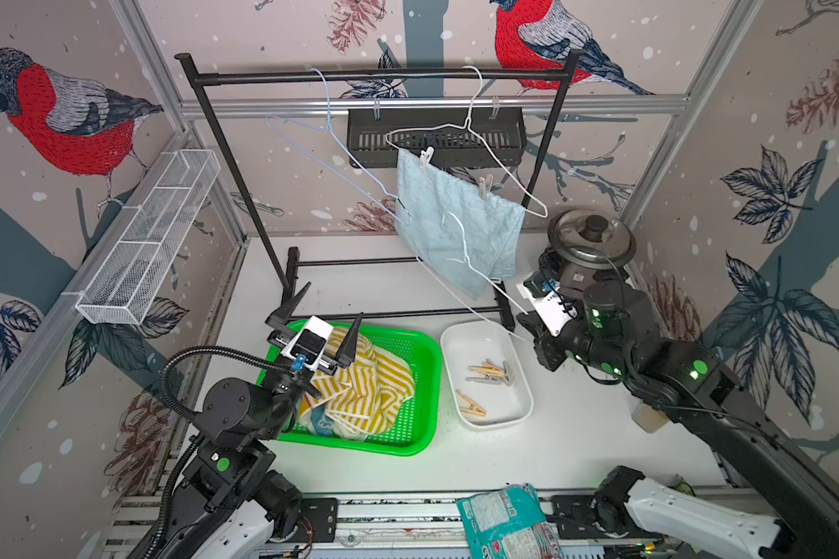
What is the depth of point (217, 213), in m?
1.177
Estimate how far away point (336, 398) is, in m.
0.825
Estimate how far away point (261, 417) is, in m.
0.464
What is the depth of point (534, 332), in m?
0.652
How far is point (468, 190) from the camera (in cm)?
81.5
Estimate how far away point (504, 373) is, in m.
0.913
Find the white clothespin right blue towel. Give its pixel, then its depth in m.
(485, 186), 0.763 m
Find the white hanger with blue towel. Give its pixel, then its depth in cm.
(544, 213), 73.2 cm
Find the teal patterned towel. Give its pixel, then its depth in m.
(318, 414), 0.860 m
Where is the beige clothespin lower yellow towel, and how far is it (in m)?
(472, 407), 0.877 m
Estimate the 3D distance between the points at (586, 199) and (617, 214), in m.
0.119
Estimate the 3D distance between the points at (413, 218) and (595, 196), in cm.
59.7
